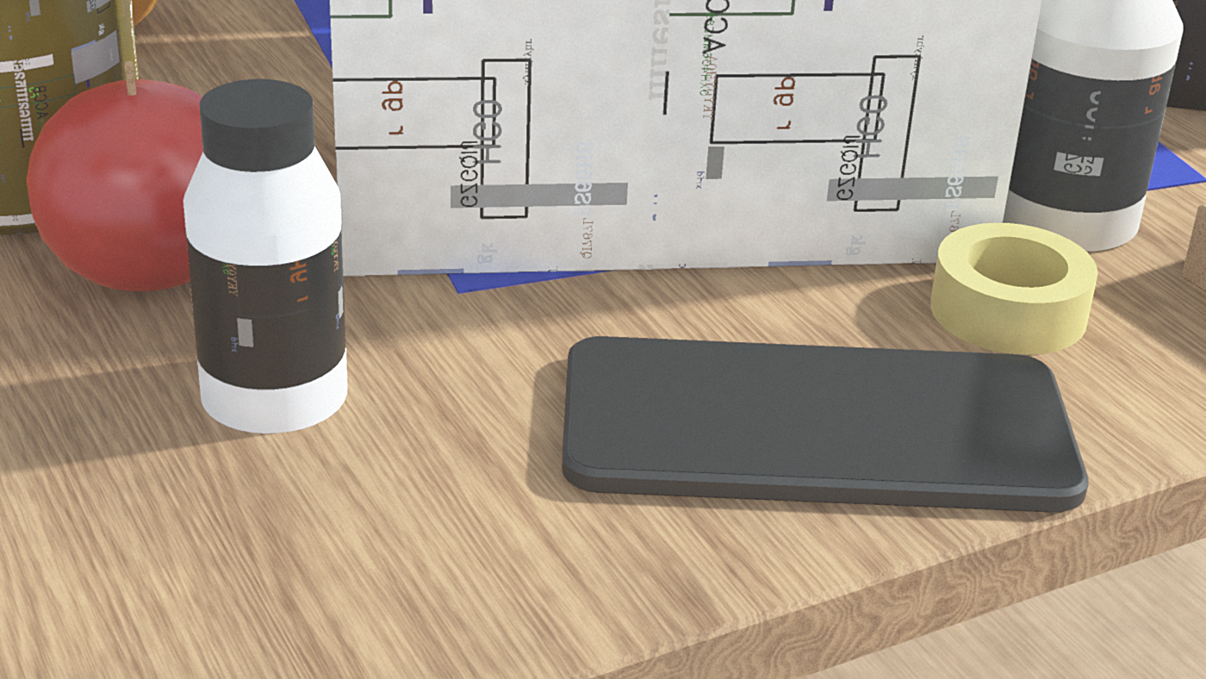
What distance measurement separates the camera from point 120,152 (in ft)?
1.85

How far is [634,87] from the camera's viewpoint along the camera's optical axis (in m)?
0.59

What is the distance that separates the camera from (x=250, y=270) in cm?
51.3

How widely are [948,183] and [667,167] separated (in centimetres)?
9.3

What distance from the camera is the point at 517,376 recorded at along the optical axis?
1.875ft

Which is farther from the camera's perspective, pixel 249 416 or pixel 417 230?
pixel 417 230

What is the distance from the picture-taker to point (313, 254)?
1.700 ft

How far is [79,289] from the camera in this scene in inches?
23.75

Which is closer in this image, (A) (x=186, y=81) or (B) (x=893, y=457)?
(B) (x=893, y=457)

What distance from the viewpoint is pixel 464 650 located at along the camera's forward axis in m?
0.47

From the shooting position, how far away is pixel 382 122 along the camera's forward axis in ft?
1.92

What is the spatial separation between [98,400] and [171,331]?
0.04m

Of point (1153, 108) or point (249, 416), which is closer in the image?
point (249, 416)

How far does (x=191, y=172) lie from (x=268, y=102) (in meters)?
0.07

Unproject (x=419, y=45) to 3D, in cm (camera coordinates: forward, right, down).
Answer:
(57.3, -5.5, -8.9)

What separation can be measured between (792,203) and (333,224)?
16.6 centimetres

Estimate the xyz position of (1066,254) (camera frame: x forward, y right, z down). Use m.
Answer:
(0.610, 0.148, -0.027)
